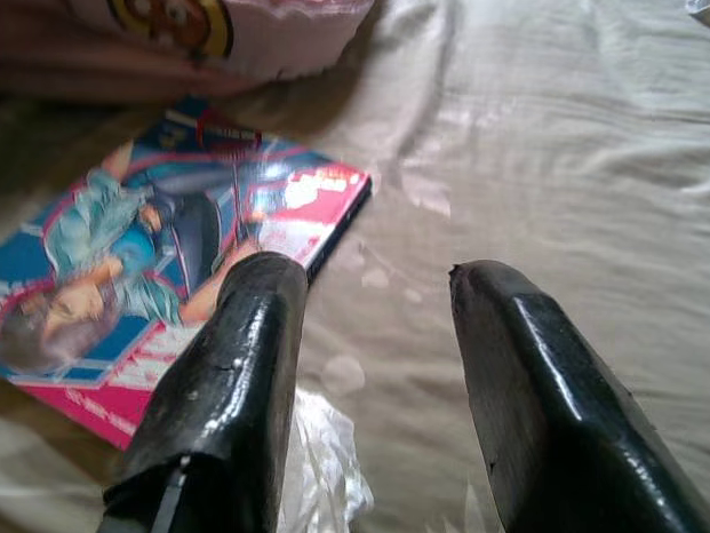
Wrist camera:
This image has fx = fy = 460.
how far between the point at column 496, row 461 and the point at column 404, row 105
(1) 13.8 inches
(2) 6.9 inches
1

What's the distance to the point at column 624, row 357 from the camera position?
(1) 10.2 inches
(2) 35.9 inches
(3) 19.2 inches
1

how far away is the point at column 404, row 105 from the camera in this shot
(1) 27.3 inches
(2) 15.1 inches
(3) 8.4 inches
2

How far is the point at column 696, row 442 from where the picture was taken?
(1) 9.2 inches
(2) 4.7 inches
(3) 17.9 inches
1

